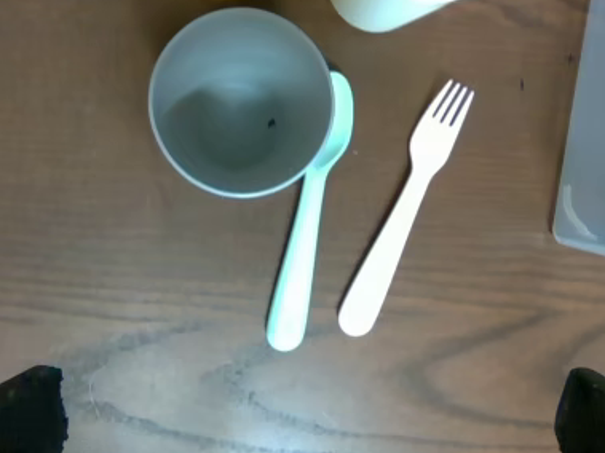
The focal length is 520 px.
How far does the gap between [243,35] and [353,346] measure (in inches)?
7.39

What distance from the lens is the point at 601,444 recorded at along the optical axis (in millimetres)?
78

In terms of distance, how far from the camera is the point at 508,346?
33.1 centimetres

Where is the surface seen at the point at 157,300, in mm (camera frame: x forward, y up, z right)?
(292, -42, -82)

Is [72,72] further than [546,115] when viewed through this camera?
No

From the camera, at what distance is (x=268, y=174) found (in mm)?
245

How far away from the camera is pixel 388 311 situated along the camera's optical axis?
0.32 metres

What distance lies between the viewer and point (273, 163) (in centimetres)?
26.5

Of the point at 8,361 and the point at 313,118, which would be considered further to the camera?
the point at 8,361

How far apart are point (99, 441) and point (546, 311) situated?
28.2cm

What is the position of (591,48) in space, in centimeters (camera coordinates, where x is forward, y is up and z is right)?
(32.0, 11.2, 18.1)

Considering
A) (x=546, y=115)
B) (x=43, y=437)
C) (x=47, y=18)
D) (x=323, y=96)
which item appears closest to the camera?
(x=43, y=437)

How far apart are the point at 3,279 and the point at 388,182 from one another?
22.2cm

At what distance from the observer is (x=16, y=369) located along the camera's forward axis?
0.28 metres

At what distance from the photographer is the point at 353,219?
0.31 meters

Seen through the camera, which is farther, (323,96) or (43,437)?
(323,96)

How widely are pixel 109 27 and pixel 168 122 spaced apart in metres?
0.09

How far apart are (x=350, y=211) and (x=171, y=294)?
0.372 feet

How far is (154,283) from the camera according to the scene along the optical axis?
0.29m

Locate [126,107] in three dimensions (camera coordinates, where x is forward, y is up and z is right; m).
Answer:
(0.283, 0.066, -0.097)

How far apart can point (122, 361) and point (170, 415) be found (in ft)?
0.14

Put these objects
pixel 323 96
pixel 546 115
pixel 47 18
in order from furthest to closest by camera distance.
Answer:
pixel 546 115, pixel 47 18, pixel 323 96

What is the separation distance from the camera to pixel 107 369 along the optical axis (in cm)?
29.0
